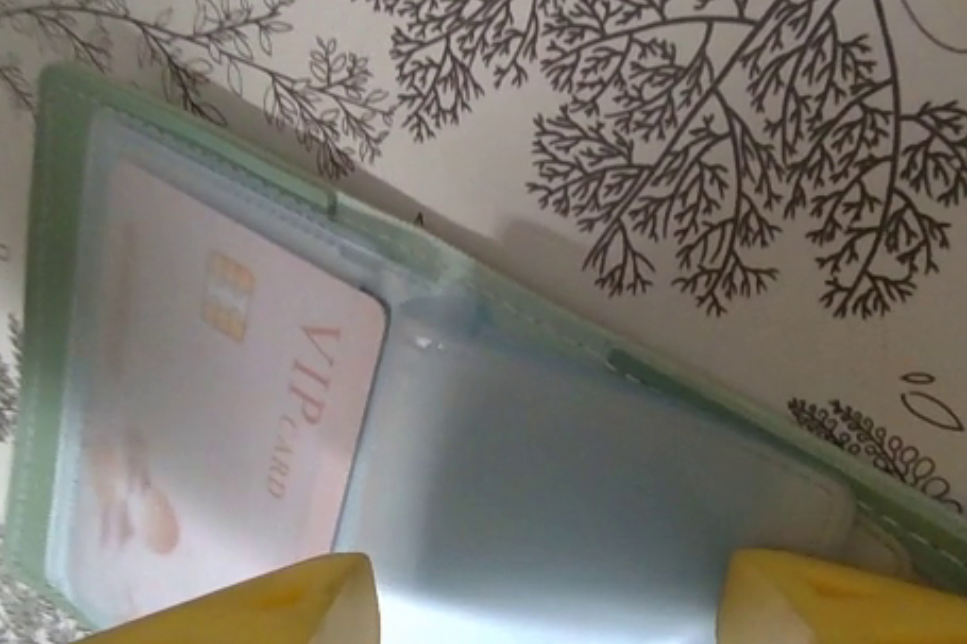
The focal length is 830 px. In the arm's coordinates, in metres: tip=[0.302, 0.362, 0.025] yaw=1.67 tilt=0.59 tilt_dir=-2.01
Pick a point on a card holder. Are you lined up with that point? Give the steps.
Card holder: pixel (566, 485)
Spot straight below the gripper: (589, 560)
Gap right in the image: about -0.002 m
Gap up in the image: about 0.009 m
Image right, in the arm's axes = (cos(yaw), sin(yaw)) = (cos(1.67), sin(1.67)) = (-0.099, 0.995)
Image up, in the arm's axes = (-sin(yaw), cos(yaw)) = (-0.995, -0.099)
Move = gap right * image right + gap up * image up = -0.002 * (-0.099, 0.995) + 0.009 * (-0.995, -0.099) = (-0.009, -0.003) m
Goal = tip + move = (0.302, 0.362) + (-0.009, -0.003) = (0.293, 0.359) m
Distance to move = sqrt((-0.009)^2 + (-0.003)^2) = 0.009 m
Lined up (within 0.02 m)? 0.009 < 0.02, so yes
